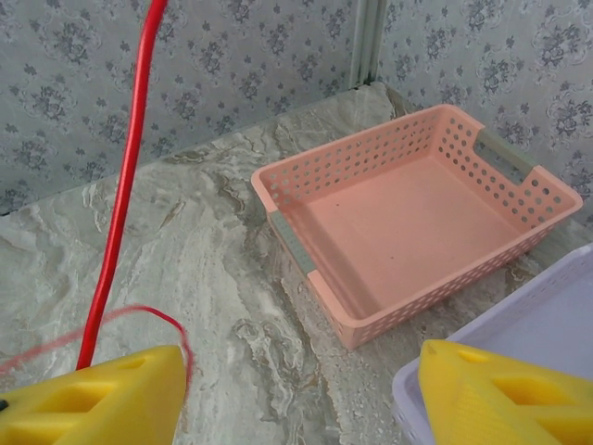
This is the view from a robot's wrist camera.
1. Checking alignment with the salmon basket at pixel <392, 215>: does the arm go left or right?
right
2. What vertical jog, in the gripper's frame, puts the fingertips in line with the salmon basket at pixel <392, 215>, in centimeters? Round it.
12 down
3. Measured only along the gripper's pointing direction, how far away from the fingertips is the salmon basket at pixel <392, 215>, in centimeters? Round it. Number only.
35
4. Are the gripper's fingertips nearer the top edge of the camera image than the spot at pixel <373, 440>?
yes
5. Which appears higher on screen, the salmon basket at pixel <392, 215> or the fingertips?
the salmon basket at pixel <392, 215>
